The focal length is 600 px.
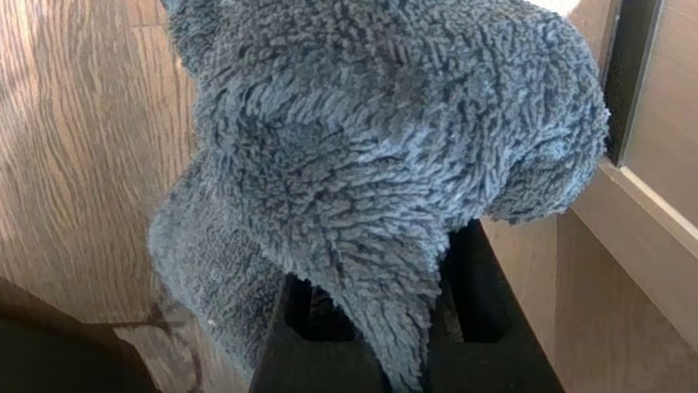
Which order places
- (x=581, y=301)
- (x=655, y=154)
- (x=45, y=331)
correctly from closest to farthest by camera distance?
(x=655, y=154)
(x=45, y=331)
(x=581, y=301)

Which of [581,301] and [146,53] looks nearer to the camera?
[146,53]

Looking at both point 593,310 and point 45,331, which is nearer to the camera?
point 45,331

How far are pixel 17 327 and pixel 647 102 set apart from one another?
0.534 meters

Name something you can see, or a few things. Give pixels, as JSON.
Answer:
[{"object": "grey cloth", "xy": [366, 111]}]

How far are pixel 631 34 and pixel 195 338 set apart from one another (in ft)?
1.511

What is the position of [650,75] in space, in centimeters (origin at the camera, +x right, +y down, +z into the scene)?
(20.9, -8.5, 41.7)

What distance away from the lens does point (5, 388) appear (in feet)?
1.463

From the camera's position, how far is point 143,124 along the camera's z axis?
46.0 cm

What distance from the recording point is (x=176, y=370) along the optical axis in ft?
1.938

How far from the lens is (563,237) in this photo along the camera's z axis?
0.564m

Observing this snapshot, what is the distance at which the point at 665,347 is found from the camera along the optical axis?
2.172ft

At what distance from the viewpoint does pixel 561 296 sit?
60.3cm

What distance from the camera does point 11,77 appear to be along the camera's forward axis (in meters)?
0.424

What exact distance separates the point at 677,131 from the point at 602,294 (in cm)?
25.5

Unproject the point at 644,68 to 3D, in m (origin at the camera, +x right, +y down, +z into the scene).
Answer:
(0.207, -0.091, 0.421)

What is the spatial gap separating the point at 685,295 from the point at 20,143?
0.485 m

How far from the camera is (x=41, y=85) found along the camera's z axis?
16.96 inches
